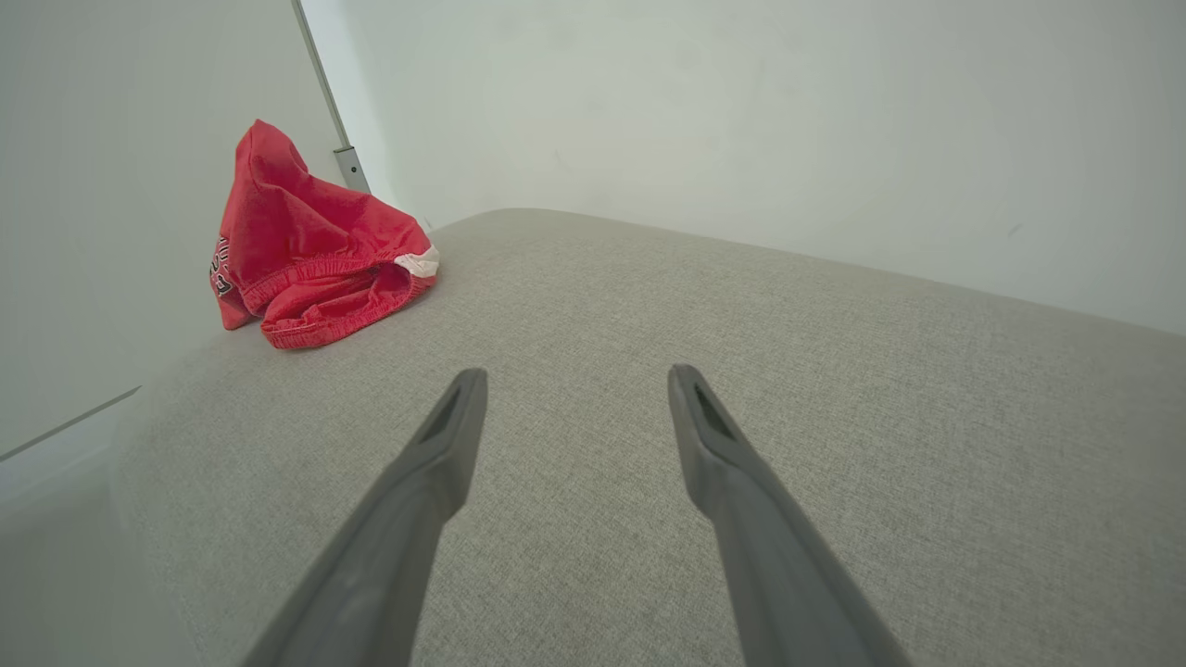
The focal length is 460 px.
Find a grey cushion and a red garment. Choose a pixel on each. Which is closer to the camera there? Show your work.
Grey cushion: pixel (961, 415), depth ≈ 22.0 cm
Red garment: pixel (327, 260), depth ≈ 38.4 cm
Comparison: 22.0 < 38.4
Closer: grey cushion
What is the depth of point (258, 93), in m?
0.856
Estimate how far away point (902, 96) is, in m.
0.428
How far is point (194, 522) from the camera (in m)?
0.253
